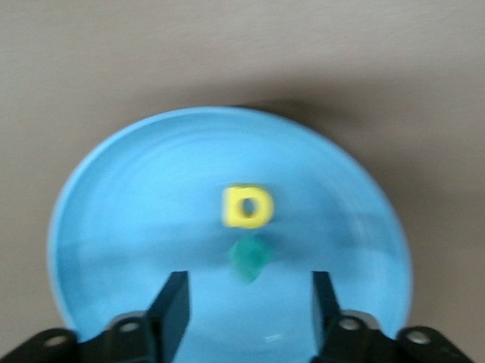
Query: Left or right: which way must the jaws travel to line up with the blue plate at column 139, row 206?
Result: left
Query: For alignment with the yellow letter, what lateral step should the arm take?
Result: left by 0.9 centimetres
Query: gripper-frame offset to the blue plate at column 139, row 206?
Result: left by 6.7 centimetres; up by 2.4 centimetres; forward by 5.4 centimetres
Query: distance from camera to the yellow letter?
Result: 20.3 centimetres
